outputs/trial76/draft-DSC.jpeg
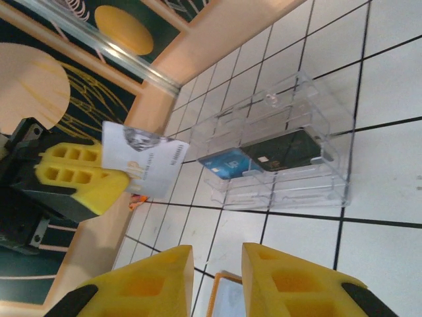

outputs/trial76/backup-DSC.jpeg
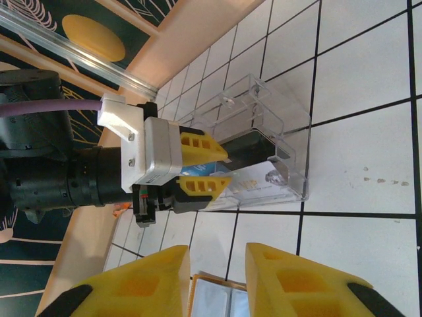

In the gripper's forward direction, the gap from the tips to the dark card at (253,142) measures 18.0cm.
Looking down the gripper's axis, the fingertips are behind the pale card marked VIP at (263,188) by 18.1cm.
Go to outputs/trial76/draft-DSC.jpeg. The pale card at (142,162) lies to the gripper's left.
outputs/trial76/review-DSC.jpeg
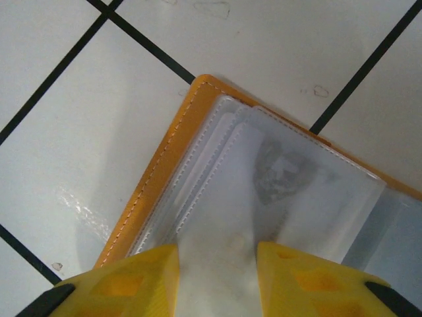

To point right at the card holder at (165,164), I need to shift 2.1cm to the left and 2.4cm up.
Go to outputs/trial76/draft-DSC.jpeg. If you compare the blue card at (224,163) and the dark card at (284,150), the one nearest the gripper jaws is the dark card.
